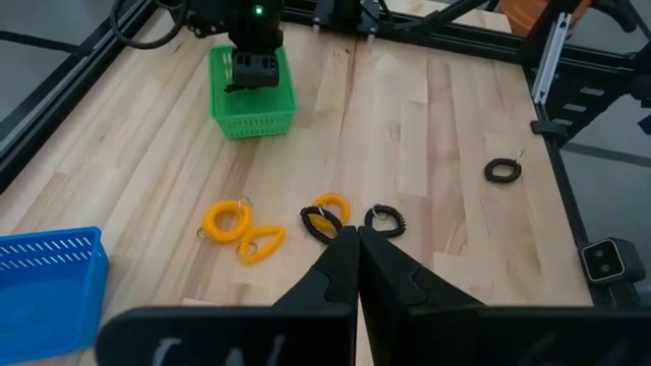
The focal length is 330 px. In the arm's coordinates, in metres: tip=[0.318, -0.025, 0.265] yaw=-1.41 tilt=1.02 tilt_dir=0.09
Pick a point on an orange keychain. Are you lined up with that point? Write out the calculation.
Orange keychain: pixel (331, 198)
Going straight down, the gripper lands: below the picture
Error right in the picture ~ 0.020 m
Error up in the picture ~ 0.199 m
Picture right, in the arm's axes = (cos(yaw), sin(yaw)) = (cos(-1.41), sin(-1.41)) = (0.160, -0.987)
Picture up, in the arm's axes = (-sin(yaw), cos(yaw)) = (0.987, 0.160)
Move = error right * picture right + error up * picture up = 0.020 * (0.160, -0.987) + 0.199 * (0.987, 0.160) = (0.200, 0.012) m
Target = tip + move = (0.318, -0.025) + (0.200, 0.012) = (0.518, -0.013) m
Length of the move = sqrt(0.200**2 + 0.012**2) = 0.200 m
Lined up (within 0.02 m)? 0.200 >= 0.02, so no
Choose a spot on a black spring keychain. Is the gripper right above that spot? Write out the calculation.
Black spring keychain: pixel (380, 208)
Going straight down, the gripper lands: below the picture
Error right in the picture ~ 0.086 m
Error up in the picture ~ 0.189 m
Picture right, in the arm's axes = (cos(yaw), sin(yaw)) = (cos(-1.41), sin(-1.41)) = (0.160, -0.987)
Picture up, in the arm's axes = (-sin(yaw), cos(yaw)) = (0.987, 0.160)
Move = error right * picture right + error up * picture up = 0.086 * (0.160, -0.987) + 0.189 * (0.987, 0.160) = (0.200, -0.055) m
Target = tip + move = (0.318, -0.025) + (0.200, -0.055) = (0.518, -0.080) m
Length of the move = sqrt(0.200**2 + (-0.055)**2) = 0.207 m
Lined up (within 0.02 m)? 0.207 >= 0.02, so no
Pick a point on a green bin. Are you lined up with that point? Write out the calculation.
Green bin: pixel (251, 116)
Going straight down, the gripper lands: below the picture
Error right in the picture ~ -0.090 m
Error up in the picture ~ 0.286 m
Picture right, in the arm's axes = (cos(yaw), sin(yaw)) = (cos(-1.41), sin(-1.41)) = (0.160, -0.987)
Picture up, in the arm's axes = (-sin(yaw), cos(yaw)) = (0.987, 0.160)
Move = error right * picture right + error up * picture up = -0.090 * (0.160, -0.987) + 0.286 * (0.987, 0.160) = (0.268, 0.135) m
Target = tip + move = (0.318, -0.025) + (0.268, 0.135) = (0.586, 0.110) m
Length of the move = sqrt(0.268**2 + 0.135**2) = 0.300 m
Lined up (within 0.02 m)? 0.300 >= 0.02, so no
